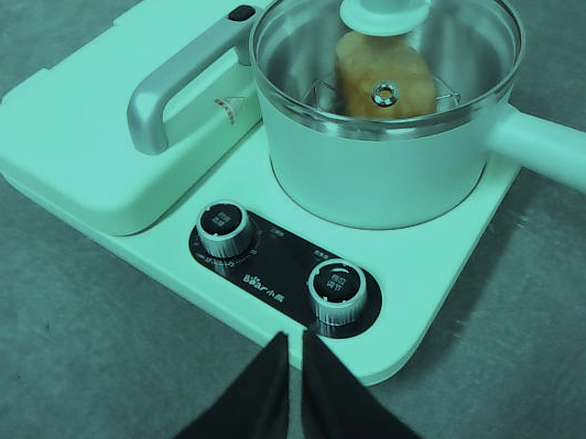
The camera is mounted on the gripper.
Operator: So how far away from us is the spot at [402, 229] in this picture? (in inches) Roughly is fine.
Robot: 13 inches
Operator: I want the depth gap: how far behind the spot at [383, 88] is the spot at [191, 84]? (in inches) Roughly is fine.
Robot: 4 inches
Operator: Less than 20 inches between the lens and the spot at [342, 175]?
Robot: yes
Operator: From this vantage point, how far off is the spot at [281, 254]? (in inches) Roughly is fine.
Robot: 12 inches
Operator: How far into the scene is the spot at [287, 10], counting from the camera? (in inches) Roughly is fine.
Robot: 13 inches
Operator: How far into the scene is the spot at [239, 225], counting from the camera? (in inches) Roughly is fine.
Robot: 12 inches
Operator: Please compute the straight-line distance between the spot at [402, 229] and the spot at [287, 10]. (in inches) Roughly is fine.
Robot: 6 inches
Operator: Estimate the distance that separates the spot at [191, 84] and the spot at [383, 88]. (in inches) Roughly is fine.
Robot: 6 inches
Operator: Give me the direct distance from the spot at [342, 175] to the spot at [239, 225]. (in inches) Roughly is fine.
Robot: 3 inches
